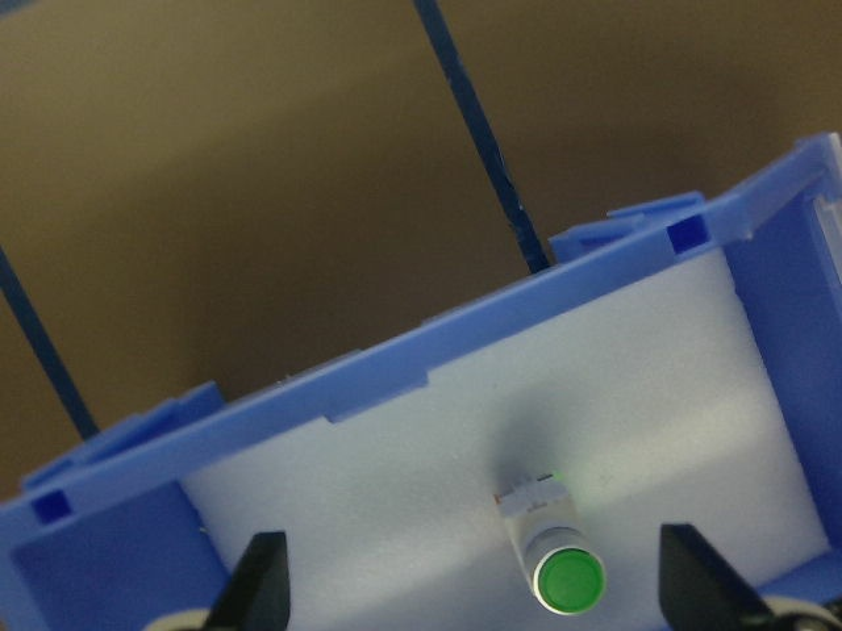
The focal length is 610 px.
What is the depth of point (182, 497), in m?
0.293
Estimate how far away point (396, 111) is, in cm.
29.0
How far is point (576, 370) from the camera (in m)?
0.300
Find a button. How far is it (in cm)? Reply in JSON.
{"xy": [559, 560], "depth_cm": 25.8}
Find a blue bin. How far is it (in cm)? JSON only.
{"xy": [395, 381], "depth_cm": 17.2}
